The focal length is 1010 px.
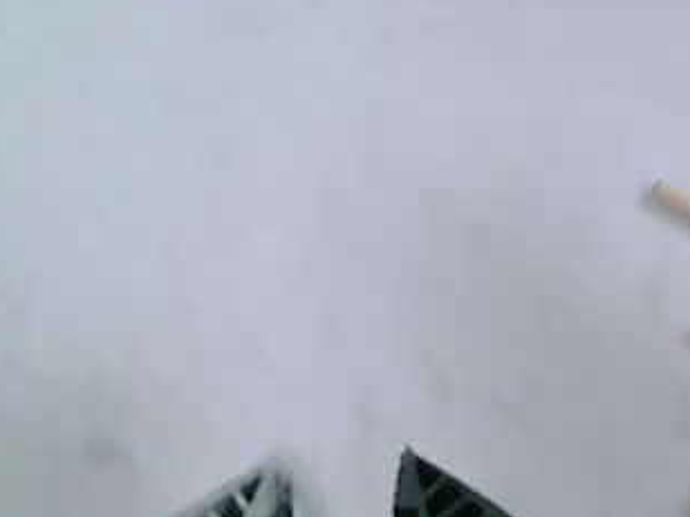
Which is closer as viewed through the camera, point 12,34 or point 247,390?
point 247,390

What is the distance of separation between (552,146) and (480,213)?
33 mm

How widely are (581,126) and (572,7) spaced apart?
5.1 cm

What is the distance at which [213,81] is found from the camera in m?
0.34

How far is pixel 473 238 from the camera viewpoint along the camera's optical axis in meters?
0.30

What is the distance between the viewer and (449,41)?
340 millimetres

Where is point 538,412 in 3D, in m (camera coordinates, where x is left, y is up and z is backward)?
(-0.051, -0.041, -0.265)

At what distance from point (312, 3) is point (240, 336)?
0.13m

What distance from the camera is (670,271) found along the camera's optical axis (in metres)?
0.28

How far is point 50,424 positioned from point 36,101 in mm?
119

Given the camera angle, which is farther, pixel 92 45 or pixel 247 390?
pixel 92 45

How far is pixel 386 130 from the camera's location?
0.32 m

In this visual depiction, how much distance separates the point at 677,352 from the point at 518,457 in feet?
0.17

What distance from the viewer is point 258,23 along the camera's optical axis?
352 millimetres

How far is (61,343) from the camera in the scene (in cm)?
28.8

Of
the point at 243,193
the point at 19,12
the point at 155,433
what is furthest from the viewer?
the point at 19,12

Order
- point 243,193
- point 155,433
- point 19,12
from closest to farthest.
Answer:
point 155,433 < point 243,193 < point 19,12

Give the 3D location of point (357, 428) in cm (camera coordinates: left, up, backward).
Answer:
(-0.3, -4.5, -26.7)

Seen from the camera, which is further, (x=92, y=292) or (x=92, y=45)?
(x=92, y=45)

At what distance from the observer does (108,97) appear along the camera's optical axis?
13.32 inches

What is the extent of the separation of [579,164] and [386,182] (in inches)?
2.31

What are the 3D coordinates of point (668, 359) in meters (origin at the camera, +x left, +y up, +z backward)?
(-0.087, -0.027, -0.271)

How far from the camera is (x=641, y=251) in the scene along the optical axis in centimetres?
29.0
